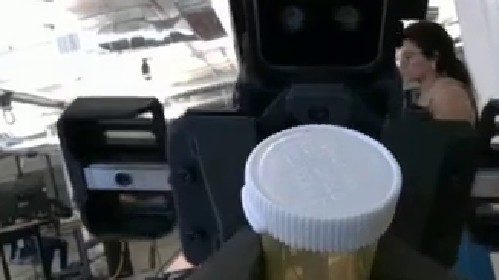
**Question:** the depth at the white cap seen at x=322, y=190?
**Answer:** ~8.8 centimetres

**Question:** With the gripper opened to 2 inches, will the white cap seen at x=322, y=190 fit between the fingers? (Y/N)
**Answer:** Y

